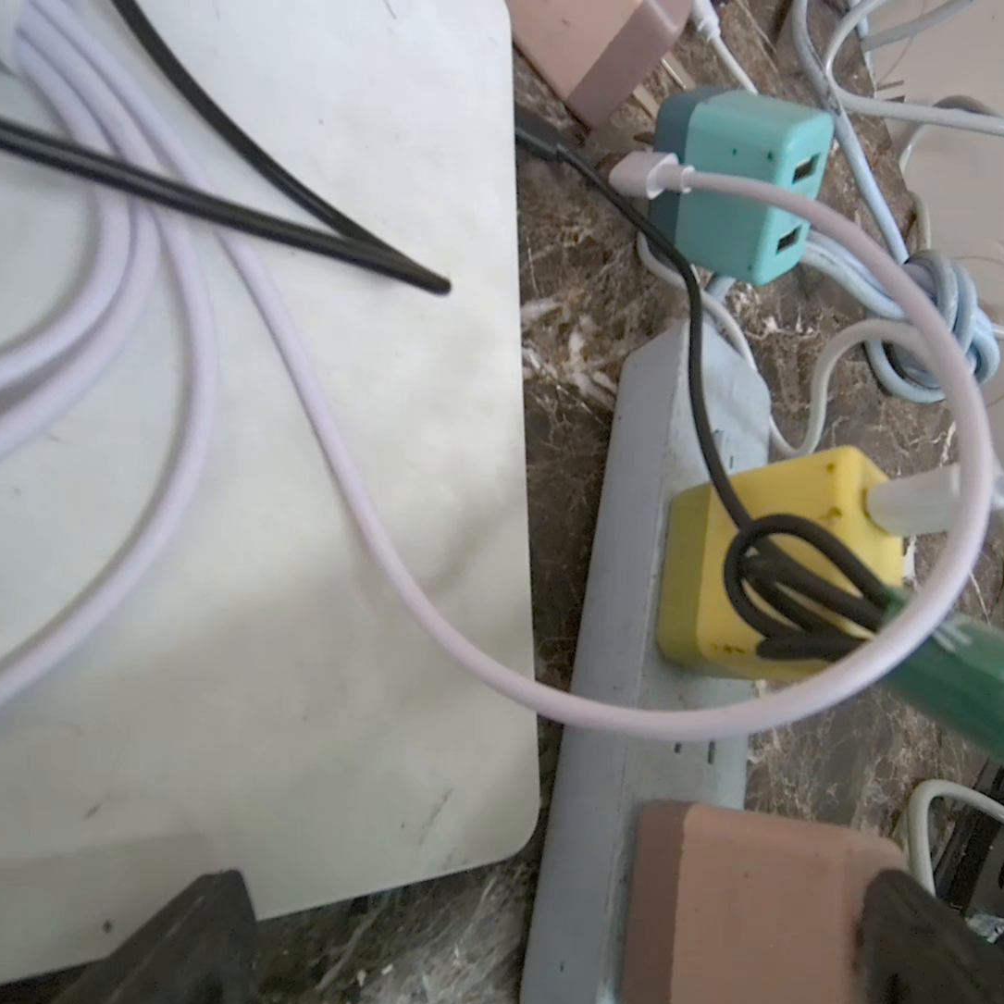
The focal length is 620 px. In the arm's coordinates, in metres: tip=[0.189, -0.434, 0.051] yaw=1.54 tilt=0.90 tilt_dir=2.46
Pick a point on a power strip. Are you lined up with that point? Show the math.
Power strip: at (619, 773)
Going straight down, the gripper lands at: (441, 861)
Offset right in the image ≈ 0.037 m
Offset up in the image ≈ 0.014 m
Image right, in the arm's axes = (cos(yaw), sin(yaw)) = (cos(1.54), sin(1.54)) = (0.031, 1.000)
Image up, in the arm's axes = (-sin(yaw), cos(yaw)) = (-1.000, 0.031)
Move = offset right × image right + offset up × image up = 0.037 × (0.031, 1.000) + 0.014 × (-1.000, 0.031) = (-0.013, 0.037) m
New position = tip + move = (0.189, -0.434) + (-0.013, 0.037) = (0.176, -0.397) m
Distance to move = √((-0.013)² + 0.037²) = 0.039 m
Lined up (within 0.02 m)? 0.039 ≥ 0.02, so no
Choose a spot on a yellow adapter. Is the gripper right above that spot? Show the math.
Yellow adapter: at (816, 488)
Going straight down, the gripper lands at: (441, 861)
Offset right in the image ≈ 0.054 m
Offset up in the image ≈ 0.067 m
Image right, in the arm's axes = (cos(yaw), sin(yaw)) = (cos(1.54), sin(1.54)) = (0.031, 1.000)
Image up, in the arm's axes = (-sin(yaw), cos(yaw)) = (-1.000, 0.031)
Move = offset right × image right + offset up × image up = 0.054 × (0.031, 1.000) + 0.067 × (-1.000, 0.031) = (-0.065, 0.056) m
New position = tip + move = (0.189, -0.434) + (-0.065, 0.056) = (0.124, -0.378) m
Distance to move = √((-0.065)² + 0.056²) = 0.086 m
Lined up (within 0.02 m)? 0.086 ≥ 0.02, so no
